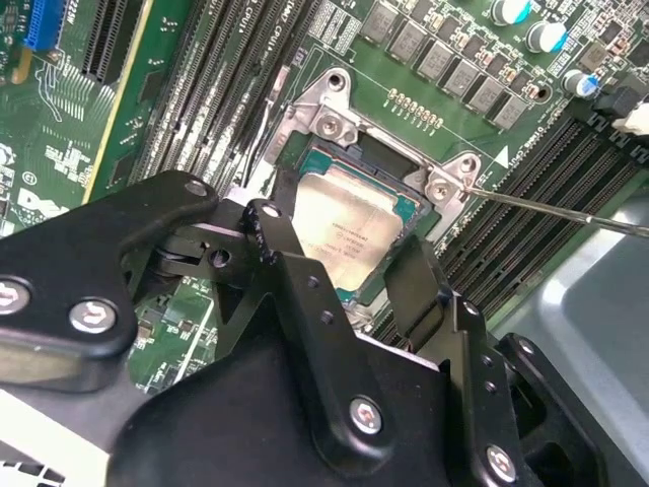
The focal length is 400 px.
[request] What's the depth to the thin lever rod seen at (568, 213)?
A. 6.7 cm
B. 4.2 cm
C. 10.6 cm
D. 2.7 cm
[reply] C
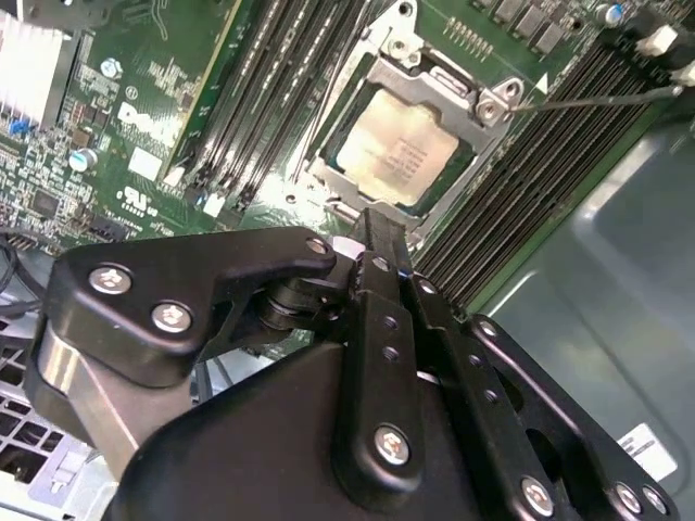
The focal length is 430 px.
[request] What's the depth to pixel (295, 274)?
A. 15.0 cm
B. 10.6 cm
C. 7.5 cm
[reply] B
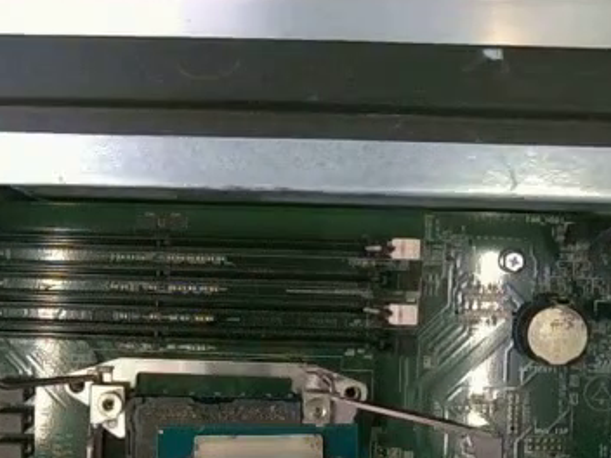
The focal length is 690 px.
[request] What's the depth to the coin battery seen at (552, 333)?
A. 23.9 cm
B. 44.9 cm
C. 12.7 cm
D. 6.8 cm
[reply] A
